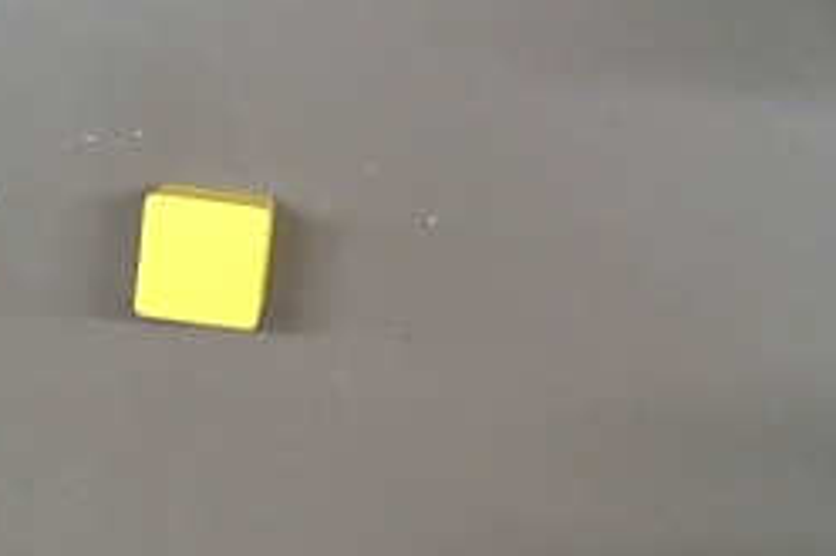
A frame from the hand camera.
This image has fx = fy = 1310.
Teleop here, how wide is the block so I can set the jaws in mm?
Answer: 54
